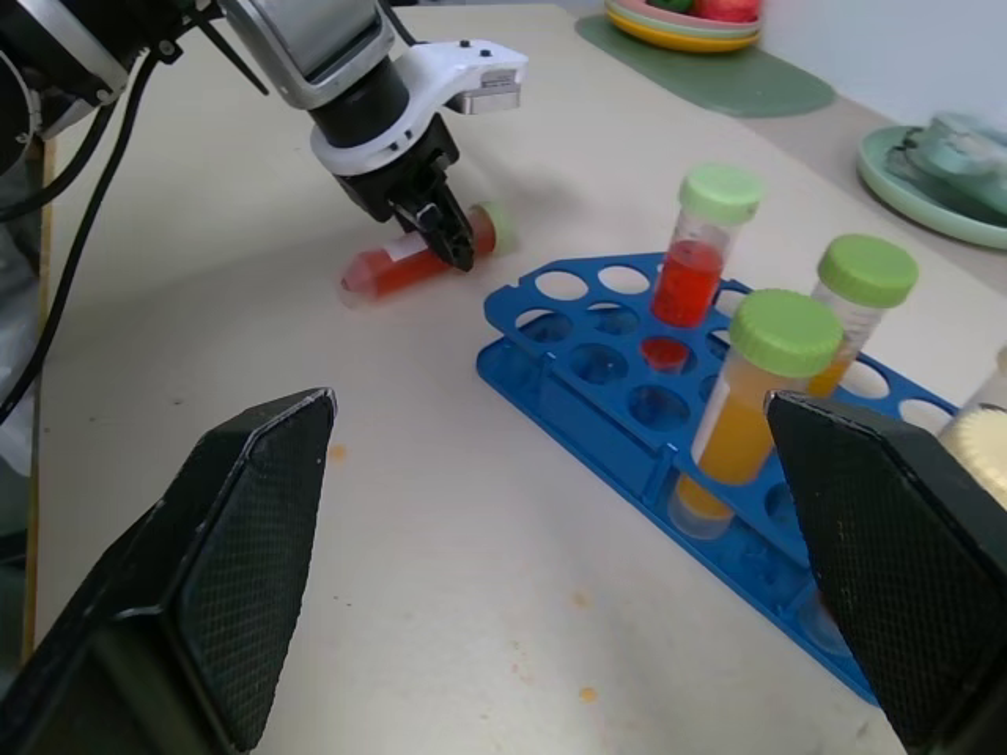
- Hey, how wide's the light green cap near (784,331)?
- Somewhere near 35 mm.
- What's the distance to the light green cap near (784,331) from the camera position?
- Depth: 210 mm.
